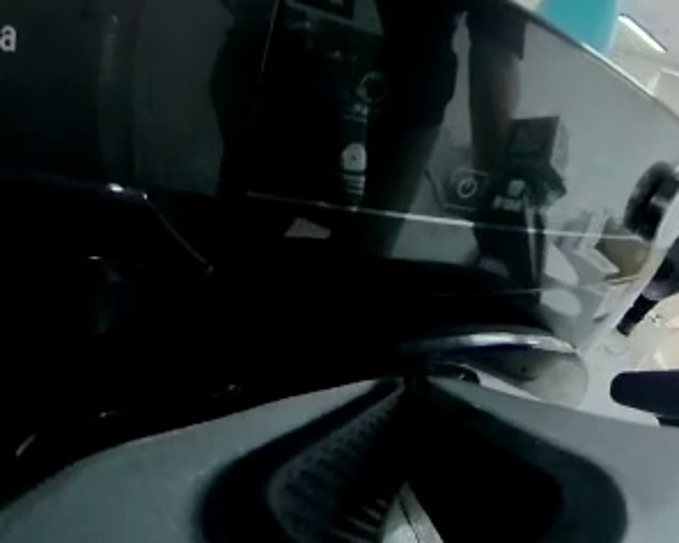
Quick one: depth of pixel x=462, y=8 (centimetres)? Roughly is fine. ~9 cm
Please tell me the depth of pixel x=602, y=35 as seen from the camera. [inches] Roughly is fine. ~8 in
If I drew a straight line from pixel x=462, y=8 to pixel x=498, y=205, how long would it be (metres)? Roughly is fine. ~0.09 m
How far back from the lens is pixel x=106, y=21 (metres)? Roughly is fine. ~0.08 m
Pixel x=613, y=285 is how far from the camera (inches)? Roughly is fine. ~9 in
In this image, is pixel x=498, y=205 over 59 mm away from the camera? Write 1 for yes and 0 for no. 1
